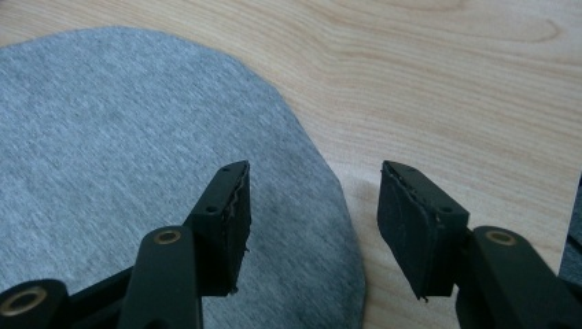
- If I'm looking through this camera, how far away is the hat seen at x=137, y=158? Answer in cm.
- Roughly 12.8 centimetres.
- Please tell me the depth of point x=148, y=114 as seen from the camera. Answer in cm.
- Roughly 13.2 centimetres.
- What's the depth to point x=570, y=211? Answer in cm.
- Roughly 11.4 centimetres.
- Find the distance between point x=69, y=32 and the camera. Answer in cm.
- Roughly 14.2 centimetres.
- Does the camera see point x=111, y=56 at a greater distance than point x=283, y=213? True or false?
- True.
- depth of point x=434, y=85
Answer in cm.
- Roughly 12.9 centimetres.
